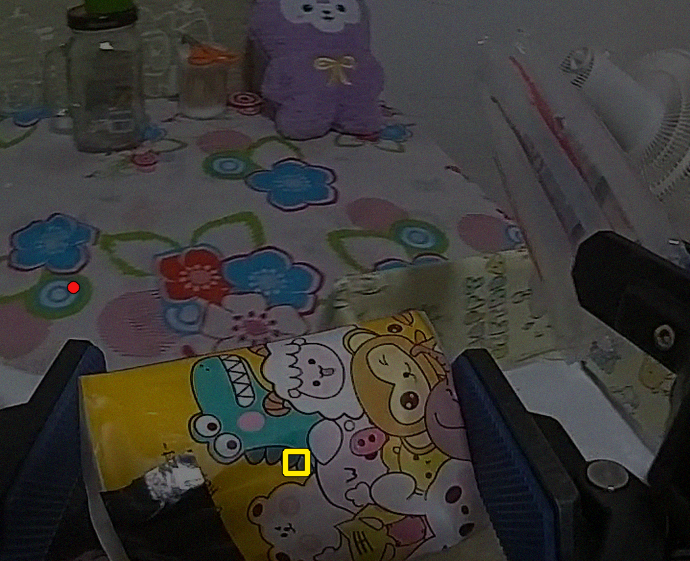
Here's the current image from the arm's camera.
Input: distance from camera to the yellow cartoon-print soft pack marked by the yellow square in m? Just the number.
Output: 0.102
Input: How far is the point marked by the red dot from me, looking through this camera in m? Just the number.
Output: 0.388
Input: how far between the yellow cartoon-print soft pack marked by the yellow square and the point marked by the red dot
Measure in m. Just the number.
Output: 0.340
